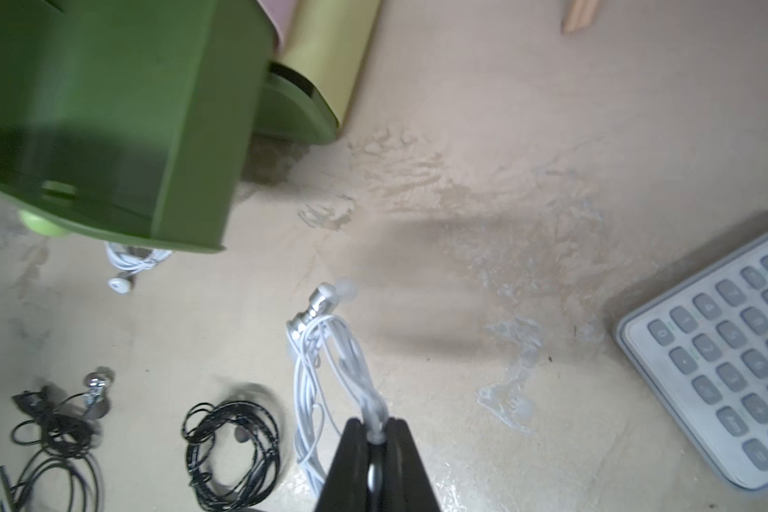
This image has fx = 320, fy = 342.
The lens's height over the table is 210 mm.
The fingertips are 112 mm off the table.
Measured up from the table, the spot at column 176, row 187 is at 116 mm.
